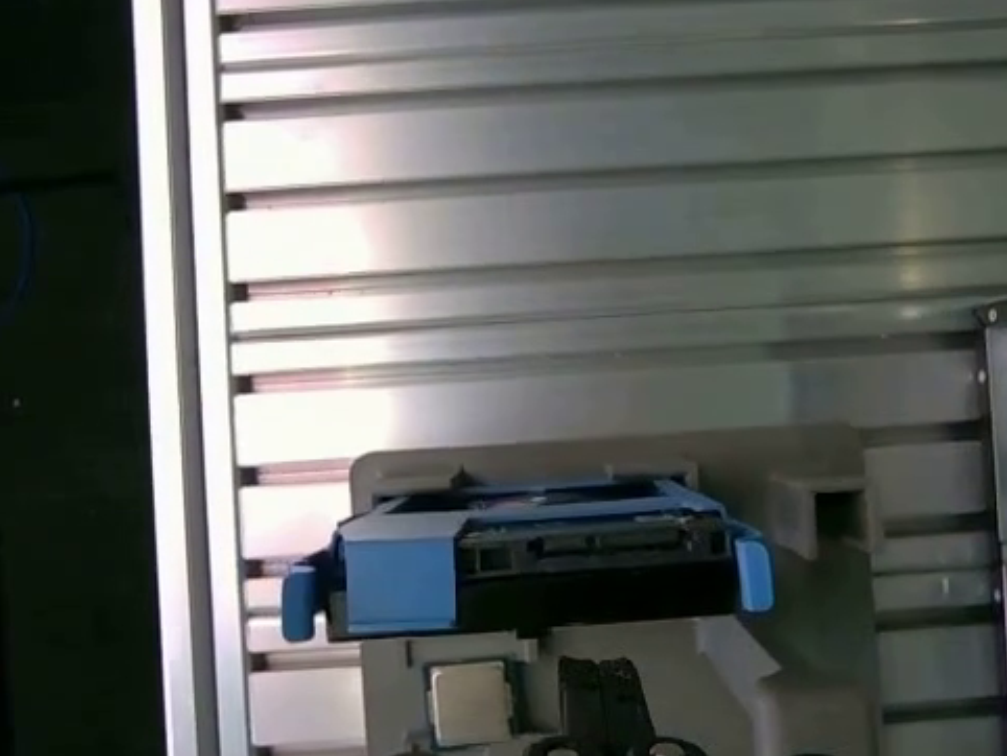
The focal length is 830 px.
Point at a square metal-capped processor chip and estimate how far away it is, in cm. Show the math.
Position in the image: (469, 692)
Edge pixels: (466, 662), (474, 745)
Size in the image = sqrt((474 - 466)^2 + (745 - 662)^2) = 83 px
Actual size ≈ 3.4 cm
Depth = focal length * actual size / size in the image = 830 * 3.4 / 83 = 34.0 cm
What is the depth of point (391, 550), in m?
0.197
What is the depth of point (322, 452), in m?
0.354
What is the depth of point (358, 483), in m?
0.347
